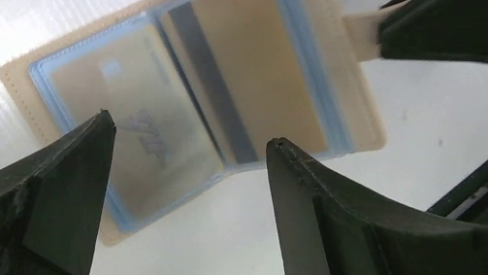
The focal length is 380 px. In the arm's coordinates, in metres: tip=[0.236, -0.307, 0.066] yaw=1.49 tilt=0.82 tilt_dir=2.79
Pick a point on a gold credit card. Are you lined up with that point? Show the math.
Gold credit card: pixel (228, 38)
Where the gripper would land if lowered straight down: (166, 127)
Offset right in the image ~ 0.024 m
Offset up in the image ~ 0.043 m
Image right, in the arm's axes = (cos(yaw), sin(yaw)) = (cos(1.49), sin(1.49)) = (0.081, 0.997)
Image up, in the arm's axes = (-sin(yaw), cos(yaw)) = (-0.997, 0.081)
Move = offset right * image right + offset up * image up = 0.024 * (0.081, 0.997) + 0.043 * (-0.997, 0.081) = (-0.041, 0.027) m
Goal = tip + move = (0.236, -0.307) + (-0.041, 0.027) = (0.195, -0.280) m
Length of the move = sqrt((-0.041)**2 + 0.027**2) = 0.049 m
Lined up (within 0.02 m)? 0.049 >= 0.02, so no
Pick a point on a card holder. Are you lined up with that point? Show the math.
Card holder: pixel (235, 59)
Where the gripper would land if lowered straight down: (166, 127)
Offset right in the image ~ 0.026 m
Offset up in the image ~ 0.033 m
Image right, in the arm's axes = (cos(yaw), sin(yaw)) = (cos(1.49), sin(1.49)) = (0.081, 0.997)
Image up, in the arm's axes = (-sin(yaw), cos(yaw)) = (-0.997, 0.081)
Move = offset right * image right + offset up * image up = 0.026 * (0.081, 0.997) + 0.033 * (-0.997, 0.081) = (-0.031, 0.029) m
Goal = tip + move = (0.236, -0.307) + (-0.031, 0.029) = (0.205, -0.278) m
Length of the move = sqrt((-0.031)**2 + 0.029**2) = 0.042 m
Lined up (within 0.02 m)? 0.042 >= 0.02, so no
